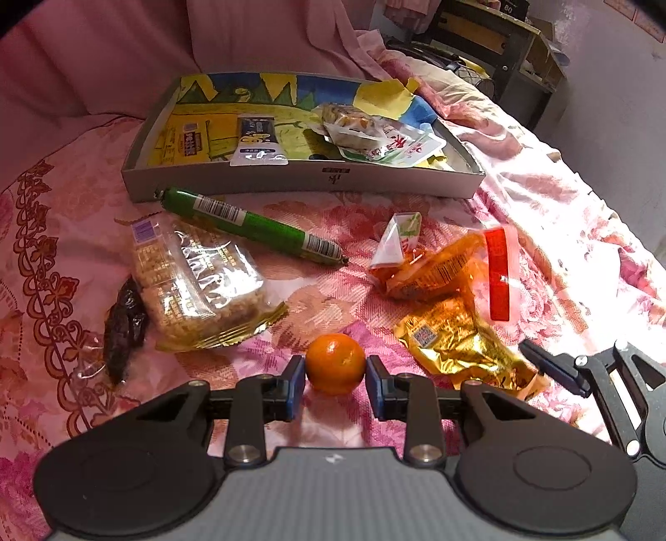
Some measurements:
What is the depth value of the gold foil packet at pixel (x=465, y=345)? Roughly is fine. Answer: 18 centimeters.
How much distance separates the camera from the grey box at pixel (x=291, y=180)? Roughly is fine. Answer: 24 centimeters.
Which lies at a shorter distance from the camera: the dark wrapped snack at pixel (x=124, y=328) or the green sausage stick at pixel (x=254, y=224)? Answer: The dark wrapped snack.
